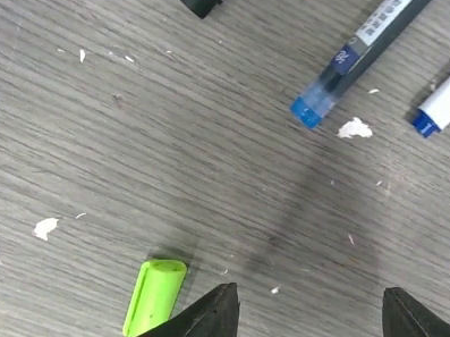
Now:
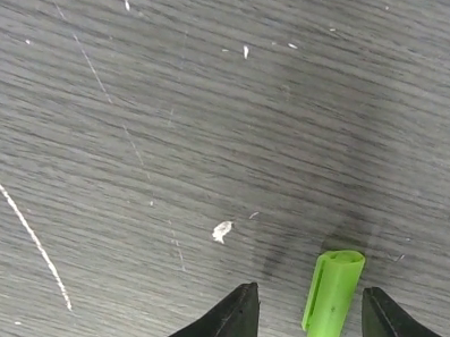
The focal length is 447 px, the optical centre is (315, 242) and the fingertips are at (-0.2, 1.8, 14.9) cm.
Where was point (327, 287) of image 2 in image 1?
[148, 293]
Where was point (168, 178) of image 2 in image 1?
out of view
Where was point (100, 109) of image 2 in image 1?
out of view
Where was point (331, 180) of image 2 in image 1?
[161, 191]
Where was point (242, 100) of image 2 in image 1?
[75, 101]
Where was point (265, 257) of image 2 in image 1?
[90, 258]
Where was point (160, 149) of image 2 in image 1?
out of view
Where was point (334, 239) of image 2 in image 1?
[161, 248]
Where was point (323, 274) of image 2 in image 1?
[146, 280]
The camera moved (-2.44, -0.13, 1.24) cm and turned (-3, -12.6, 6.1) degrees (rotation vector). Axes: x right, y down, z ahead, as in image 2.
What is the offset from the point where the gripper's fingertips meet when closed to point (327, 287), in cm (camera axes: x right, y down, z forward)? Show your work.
Same point in image 1: (148, 293)
Lens distortion: small
Corrected for the turn = (148, 293) rotated by (3, 12.6, -6.1) degrees = (258, 279)
Disparity in x = 258 − 327 = -69 px
Pixels from centre = 258 − 315 = -57 px
Depth = (focal length × move right − pixels from centre × move ahead) ÷ disparity = (447 × (-2.44) − (-57) × 1.24) ÷ (-69) = (-1090.68 − (-70.68)) ÷ (-69) = -1020 ÷ (-69) = 14.8 cm
Right of the camera = (x − centre x) × depth ÷ focal length = (327 − 315) × 14.8 ÷ 447 = 0.4 cm
Down from the camera = (y − centre y) × depth ÷ focal length = (287 − 242) × 14.8 ÷ 447 = 1.5 cm
Offset = (right, down, depth) − fingertips = (0.4, 1.5, 14.8) − (-0.2, 1.8, 14.9) = (0.6, -0.3, -0.1) cm
Between the fingers? yes
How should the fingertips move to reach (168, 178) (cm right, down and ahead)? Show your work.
Same point in image 1: out of view, so can't triangulate
Depth ≈ 14.3 cm
Right of the camera = (x − centre x) × depth ÷ focal length = (168 − 315) × 14.3 ÷ 447 = -4.7 cm
Down from the camera = (y − centre y) × depth ÷ focal length = (178 − 242) × 14.3 ÷ 447 = -2.0 cm
Offset = (right, down, depth) − fingertips = (-4.7, -2.0, 14.3) − (-0.2, 1.8, 14.9) = (-4.5, -3.8, -0.6) cm
Between the fingers? no
